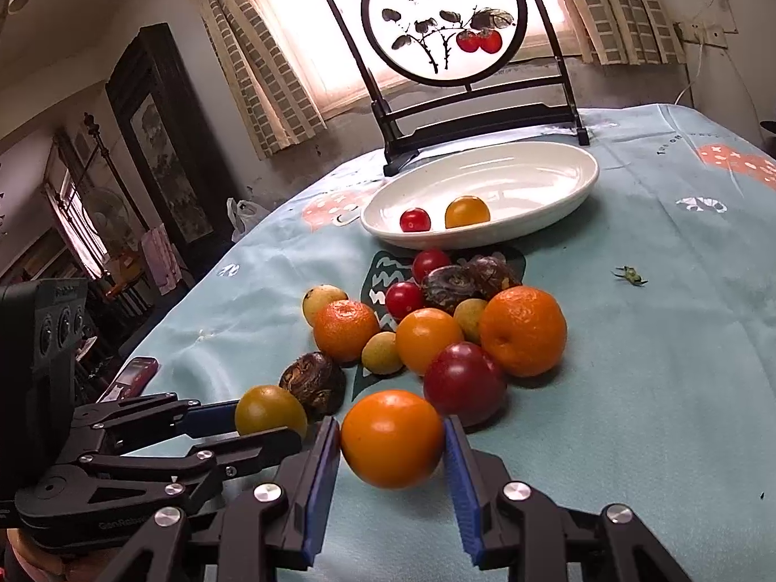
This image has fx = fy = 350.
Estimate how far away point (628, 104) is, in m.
0.746
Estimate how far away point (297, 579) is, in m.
0.122
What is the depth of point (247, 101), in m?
1.052
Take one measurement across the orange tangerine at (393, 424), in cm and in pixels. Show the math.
True span ~ 3.5 cm
Endpoints: (393, 389), (393, 489)
Span in pixels = 489 - 389 = 100 px
